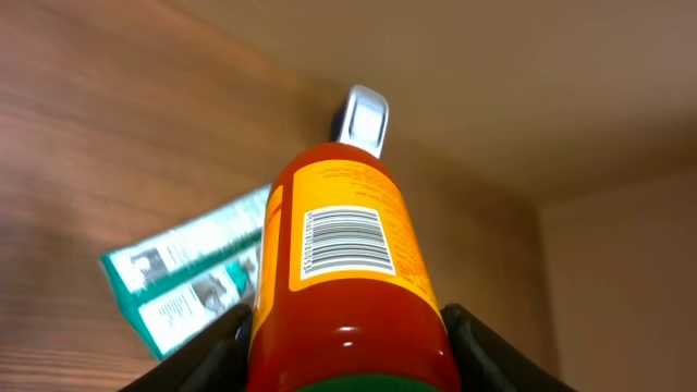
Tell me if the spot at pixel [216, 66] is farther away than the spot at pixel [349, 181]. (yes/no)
yes

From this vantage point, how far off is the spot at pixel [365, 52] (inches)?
23.6 inches

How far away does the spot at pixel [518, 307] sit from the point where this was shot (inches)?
33.5 inches

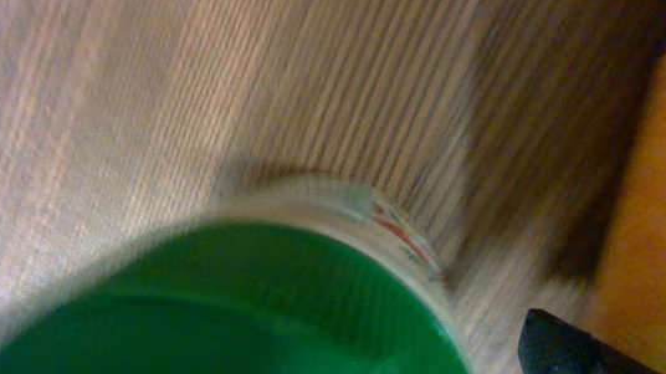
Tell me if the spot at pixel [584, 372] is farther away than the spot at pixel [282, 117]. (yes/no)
no

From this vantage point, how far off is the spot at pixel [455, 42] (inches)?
4.0 inches

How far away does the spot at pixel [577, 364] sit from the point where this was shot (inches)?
3.0 inches

